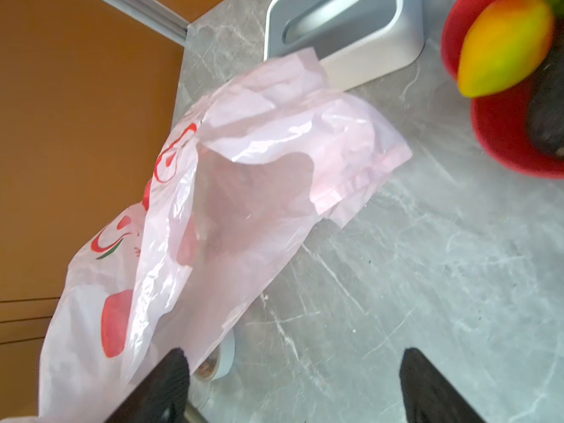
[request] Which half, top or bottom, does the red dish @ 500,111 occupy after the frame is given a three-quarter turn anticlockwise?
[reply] bottom
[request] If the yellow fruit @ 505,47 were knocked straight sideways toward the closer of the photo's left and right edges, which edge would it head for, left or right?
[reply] right
